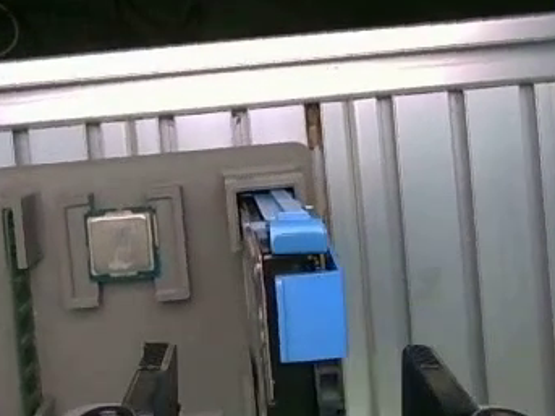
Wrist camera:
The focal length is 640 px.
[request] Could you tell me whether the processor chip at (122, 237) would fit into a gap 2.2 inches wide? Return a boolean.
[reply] True
